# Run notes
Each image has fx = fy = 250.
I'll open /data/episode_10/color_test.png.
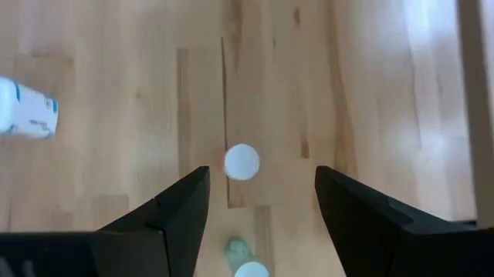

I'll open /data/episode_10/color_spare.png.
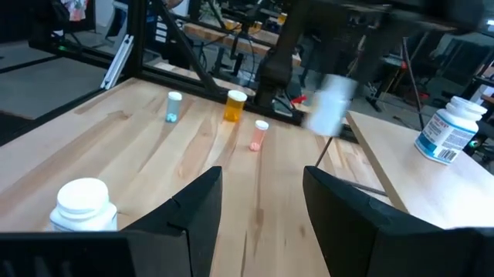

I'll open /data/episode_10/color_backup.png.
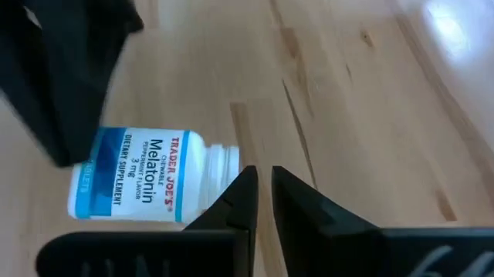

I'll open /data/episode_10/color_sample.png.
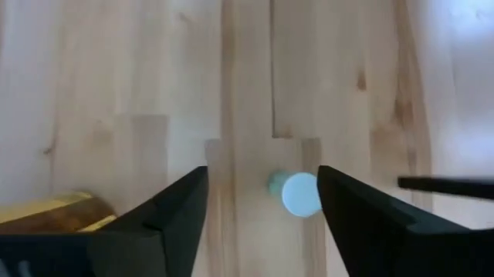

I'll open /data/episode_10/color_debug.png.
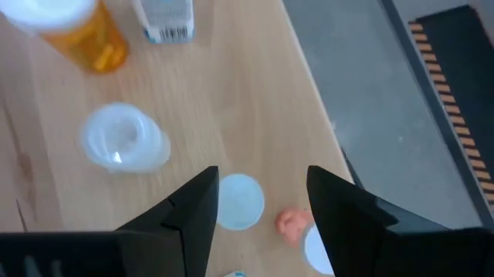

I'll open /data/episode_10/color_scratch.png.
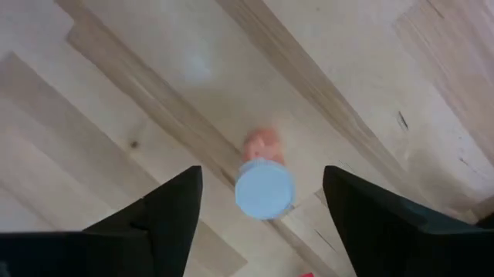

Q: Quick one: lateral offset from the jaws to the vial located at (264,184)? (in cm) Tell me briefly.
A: Probably 0.2 cm left.
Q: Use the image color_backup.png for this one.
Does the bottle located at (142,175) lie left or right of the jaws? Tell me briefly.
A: Left, that's it.
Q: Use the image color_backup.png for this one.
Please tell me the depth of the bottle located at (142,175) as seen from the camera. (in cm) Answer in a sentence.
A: It's about 12.6 cm away.
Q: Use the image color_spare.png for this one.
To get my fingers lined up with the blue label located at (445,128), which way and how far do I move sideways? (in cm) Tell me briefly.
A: Roughly 24.8 cm right.
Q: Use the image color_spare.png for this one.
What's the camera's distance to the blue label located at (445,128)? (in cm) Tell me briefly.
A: Around 32.4 cm.
